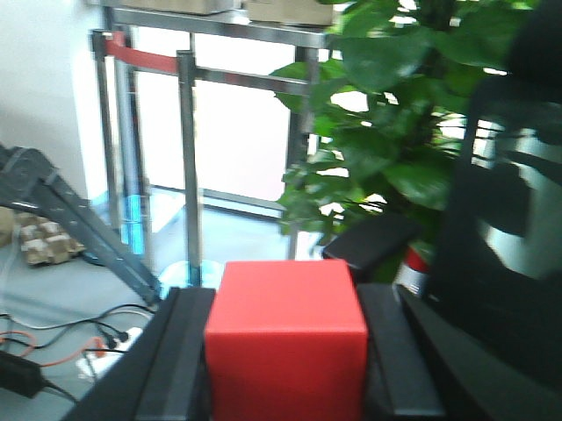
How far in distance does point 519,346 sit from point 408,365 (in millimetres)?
790

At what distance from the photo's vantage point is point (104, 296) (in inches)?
61.55

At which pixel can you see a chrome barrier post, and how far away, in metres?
(187, 166), 1.370 metres

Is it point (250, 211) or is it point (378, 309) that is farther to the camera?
point (250, 211)

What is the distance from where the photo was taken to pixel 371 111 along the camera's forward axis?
100.3 cm

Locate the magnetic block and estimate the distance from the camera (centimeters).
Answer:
[286, 337], 8.2 centimeters

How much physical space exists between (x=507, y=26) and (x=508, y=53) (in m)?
0.235

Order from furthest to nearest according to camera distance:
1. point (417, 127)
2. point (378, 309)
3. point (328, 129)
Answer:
point (328, 129) > point (417, 127) > point (378, 309)

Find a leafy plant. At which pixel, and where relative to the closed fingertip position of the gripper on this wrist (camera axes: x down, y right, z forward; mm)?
(386, 132), offset (-171, 238, 857)

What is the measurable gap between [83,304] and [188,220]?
0.484 metres

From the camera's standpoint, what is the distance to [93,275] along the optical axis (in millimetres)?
1679

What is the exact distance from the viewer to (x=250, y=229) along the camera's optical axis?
2080 millimetres

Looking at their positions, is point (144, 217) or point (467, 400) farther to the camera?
point (144, 217)

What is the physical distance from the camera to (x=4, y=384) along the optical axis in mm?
1180

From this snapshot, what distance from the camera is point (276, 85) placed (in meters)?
1.266

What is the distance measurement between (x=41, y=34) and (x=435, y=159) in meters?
1.475

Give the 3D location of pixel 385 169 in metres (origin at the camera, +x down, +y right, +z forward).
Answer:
(-0.058, 0.241, 1.004)

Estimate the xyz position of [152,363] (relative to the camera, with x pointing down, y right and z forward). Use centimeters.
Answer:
(3.2, -2.4, 8.2)

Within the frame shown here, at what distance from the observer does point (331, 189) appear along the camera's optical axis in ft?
3.744

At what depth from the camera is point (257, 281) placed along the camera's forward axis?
100 mm
